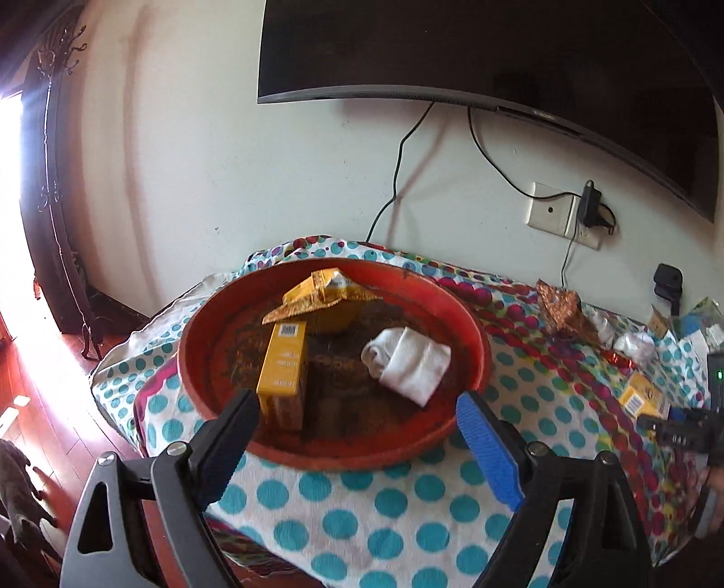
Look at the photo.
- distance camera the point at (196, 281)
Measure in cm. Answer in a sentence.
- From where the picture was taken, the point at (196, 281) is about 84.0 cm away.
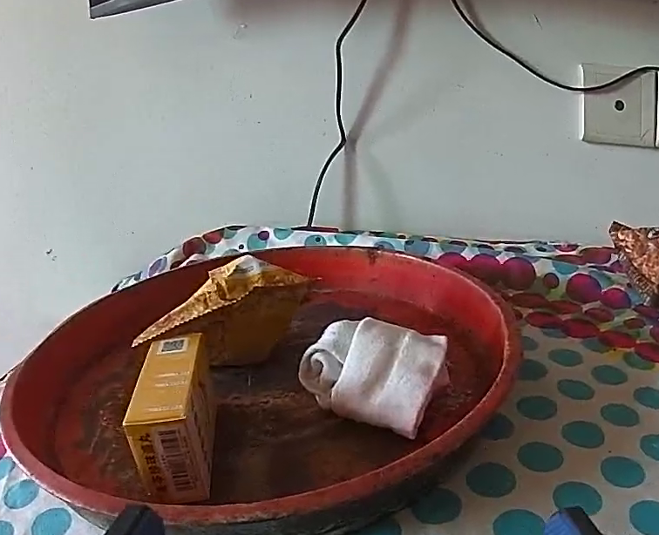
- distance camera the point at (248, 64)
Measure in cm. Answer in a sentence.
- From where the picture was taken, the point at (248, 64) is about 59.9 cm away.
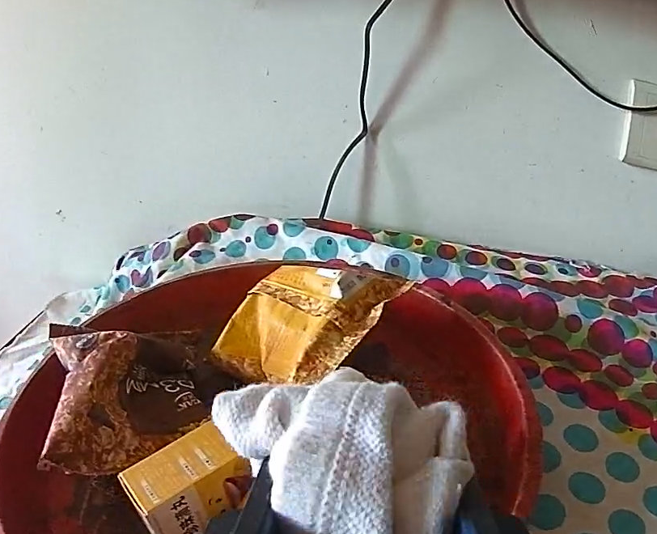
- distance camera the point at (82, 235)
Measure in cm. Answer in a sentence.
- From where the picture was taken, the point at (82, 235) is about 71.1 cm away.
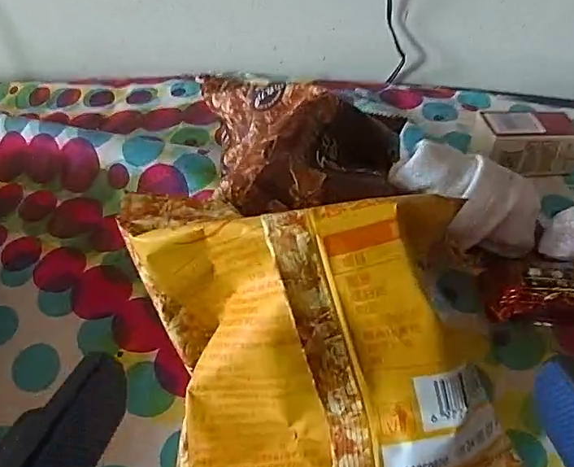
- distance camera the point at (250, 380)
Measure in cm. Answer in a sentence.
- From where the picture was taken, the point at (250, 380) is about 14.4 cm away.
